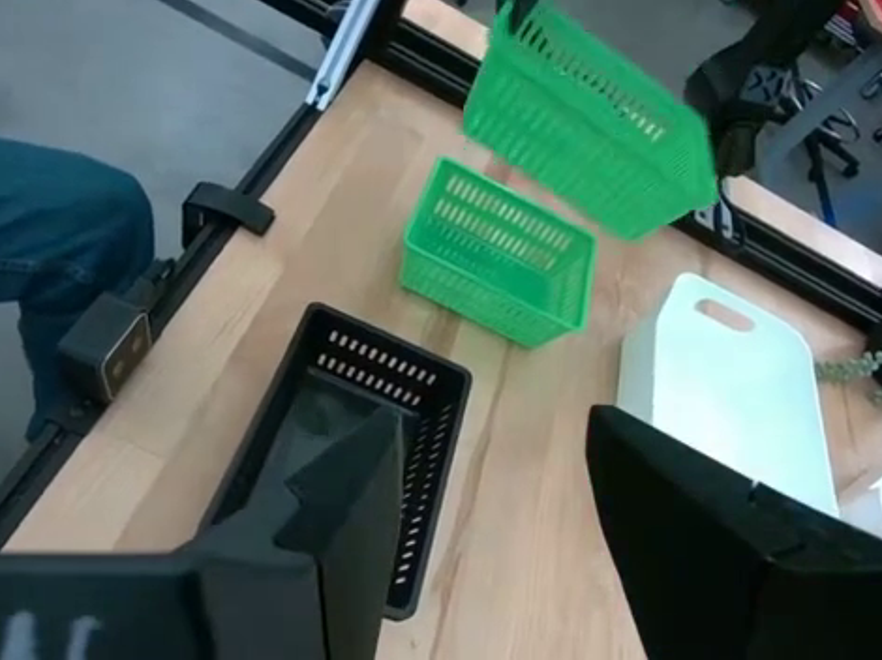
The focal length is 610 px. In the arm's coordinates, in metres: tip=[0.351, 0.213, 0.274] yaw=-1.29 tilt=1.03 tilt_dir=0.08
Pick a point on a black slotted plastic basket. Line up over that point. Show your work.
Black slotted plastic basket: pixel (372, 368)
Where the gripper would land: (292, 652)
Offset right in the image ≈ 0.025 m
Offset up in the image ≈ 0.162 m
Image right, in the arm's axes = (cos(yaw), sin(yaw)) = (cos(-1.29), sin(-1.29)) = (0.277, -0.961)
Image up, in the arm's axes = (-sin(yaw), cos(yaw)) = (0.961, 0.277)
Move = offset right · image right + offset up · image up = 0.025 · (0.277, -0.961) + 0.162 · (0.961, 0.277) = (0.163, 0.021) m
Target = tip + move = (0.351, 0.213) + (0.163, 0.021) = (0.514, 0.234) m
Length of the move = √(0.163² + 0.021²) = 0.164 m
Already lined up (within 0.02 m)? 0.164 ≥ 0.02, so no
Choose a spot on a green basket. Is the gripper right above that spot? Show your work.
Green basket: pixel (498, 257)
Where the gripper would land: (292, 652)
Offset right in the image ≈ 0.134 m
Offset up in the image ≈ 0.313 m
Image right, in the arm's axes = (cos(yaw), sin(yaw)) = (cos(-1.29), sin(-1.29)) = (0.277, -0.961)
Image up, in the arm's axes = (-sin(yaw), cos(yaw)) = (0.961, 0.277)
Move = offset right · image right + offset up · image up = 0.134 · (0.277, -0.961) + 0.313 · (0.961, 0.277) = (0.338, -0.042) m
Target = tip + move = (0.351, 0.213) + (0.338, -0.042) = (0.689, 0.171) m
Length of the move = √(0.338² + (-0.042)²) = 0.341 m
Lined up (within 0.02 m)? 0.341 ≥ 0.02, so no
